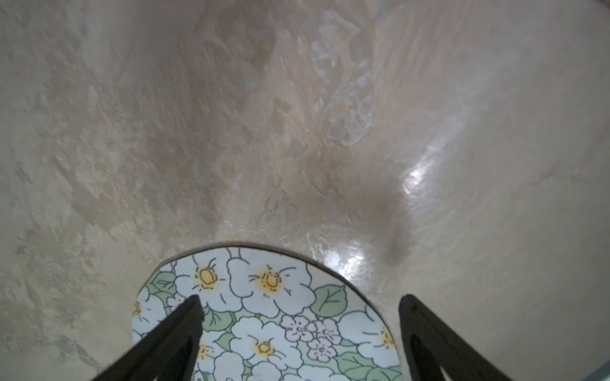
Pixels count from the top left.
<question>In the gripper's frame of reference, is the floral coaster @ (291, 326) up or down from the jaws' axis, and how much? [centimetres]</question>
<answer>down by 4.7 cm</answer>
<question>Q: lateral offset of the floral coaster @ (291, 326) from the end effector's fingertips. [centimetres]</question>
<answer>left by 0.7 cm</answer>
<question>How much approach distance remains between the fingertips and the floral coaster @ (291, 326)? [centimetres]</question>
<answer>2.3 cm</answer>
